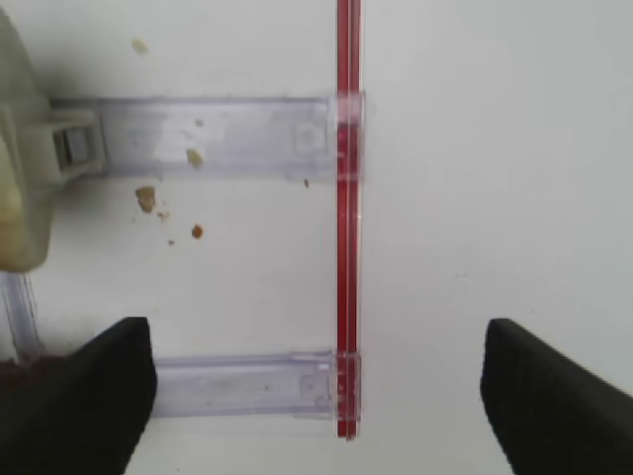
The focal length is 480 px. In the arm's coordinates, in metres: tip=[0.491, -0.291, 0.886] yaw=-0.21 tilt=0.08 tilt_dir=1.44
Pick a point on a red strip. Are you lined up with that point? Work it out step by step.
Red strip: pixel (346, 197)
Where the gripper would land: (318, 217)
Offset right in the image: about 0.013 m
Offset up in the image: about 0.011 m
Image right, in the arm's axes = (cos(yaw), sin(yaw)) = (cos(-0.21), sin(-0.21)) = (0.978, -0.208)
Image up, in the arm's axes = (-sin(yaw), cos(yaw)) = (0.208, 0.978)
Move = offset right * image right + offset up * image up = 0.013 * (0.978, -0.208) + 0.011 * (0.208, 0.978) = (0.015, 0.008) m
New position = tip + move = (0.491, -0.291) + (0.015, 0.008) = (0.506, -0.283) m
Length of the move = sqrt(0.015^2 + 0.008^2) = 0.017 m
Lined up (within 0.02 m)? 0.017 < 0.02, so yes
